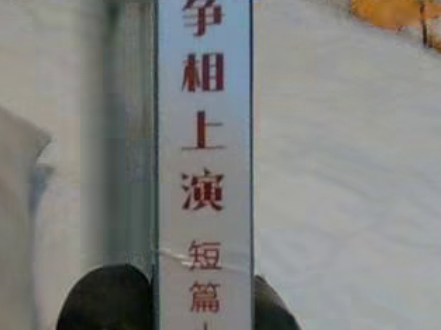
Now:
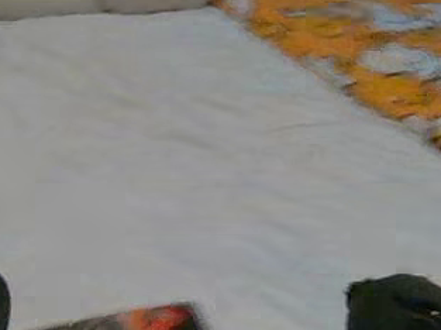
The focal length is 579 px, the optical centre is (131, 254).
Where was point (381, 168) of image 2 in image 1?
[379, 70]
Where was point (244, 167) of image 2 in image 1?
[262, 82]
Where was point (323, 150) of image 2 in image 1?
[328, 62]
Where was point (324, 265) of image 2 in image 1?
[335, 143]
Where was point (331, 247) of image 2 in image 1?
[340, 131]
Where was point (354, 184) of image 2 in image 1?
[356, 84]
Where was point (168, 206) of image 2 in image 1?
hidden
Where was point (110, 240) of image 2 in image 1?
hidden
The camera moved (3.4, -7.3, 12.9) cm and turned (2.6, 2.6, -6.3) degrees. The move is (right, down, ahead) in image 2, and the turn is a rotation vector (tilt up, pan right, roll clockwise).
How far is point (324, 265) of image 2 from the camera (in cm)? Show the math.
In image 1: (335, 143)
Lens distortion: small
Corrected for the turn = (335, 143) rotated by (-2.6, -2.6, 6.3) degrees = (314, 192)
Disparity in y = 192 − 265 = -73 px
Pixels from centre = 192 − 254 = -62 px
Depth = (focal length × move down − pixels from centre × move ahead) ÷ disparity = (579 × (-7.3) − (-62) × 12.9) ÷ (-73) = (-4226.7 − (-799.8)) ÷ (-73) = -3426.9 ÷ (-73) = 46.9 cm
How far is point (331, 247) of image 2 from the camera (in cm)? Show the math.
In image 1: (340, 131)
Lens distortion: small
Corrected for the turn = (340, 131) rotated by (-2.6, -2.6, 6.3) degrees = (320, 181)
Disparity in y = 181 − 247 = -66 px
Pixels from centre = 181 − 254 = -73 px
Depth = (focal length × move down − pixels from centre × move ahead) ÷ disparity = (579 × (-7.3) − (-73) × 12.9) ÷ (-66) = (-4226.7 − (-941.7)) ÷ (-66) = -3285 ÷ (-66) = 49.8 cm
